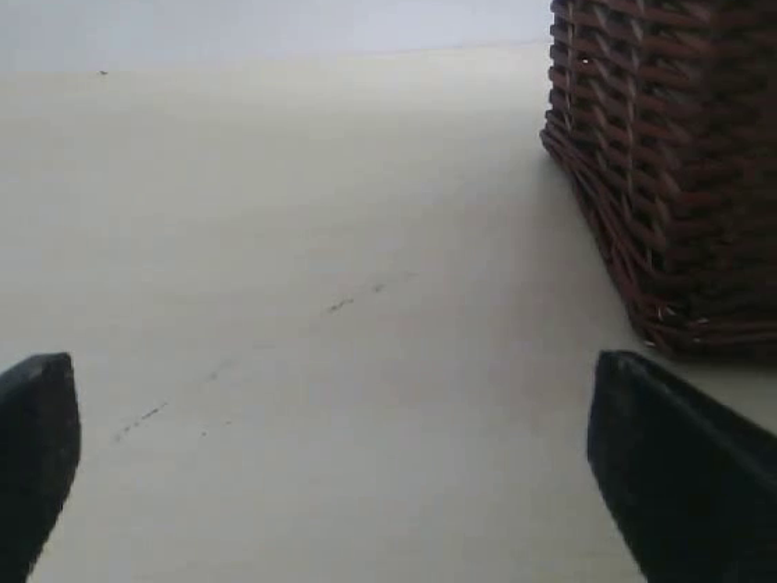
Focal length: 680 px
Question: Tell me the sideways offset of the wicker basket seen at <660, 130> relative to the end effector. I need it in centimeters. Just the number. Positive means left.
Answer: -14.6

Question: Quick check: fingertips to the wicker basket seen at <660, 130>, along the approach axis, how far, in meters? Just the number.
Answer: 0.202

